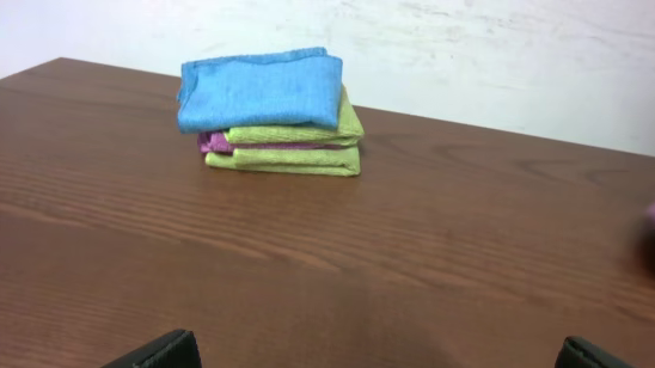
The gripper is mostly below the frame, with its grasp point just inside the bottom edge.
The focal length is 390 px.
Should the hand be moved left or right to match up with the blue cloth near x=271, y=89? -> Left.
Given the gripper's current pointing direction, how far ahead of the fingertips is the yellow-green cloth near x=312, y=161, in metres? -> 0.340 m.
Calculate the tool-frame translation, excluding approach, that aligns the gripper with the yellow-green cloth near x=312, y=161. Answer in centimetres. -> 6.8 cm left, then 6.3 cm down.
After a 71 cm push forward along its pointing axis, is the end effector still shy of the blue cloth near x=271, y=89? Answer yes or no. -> No.
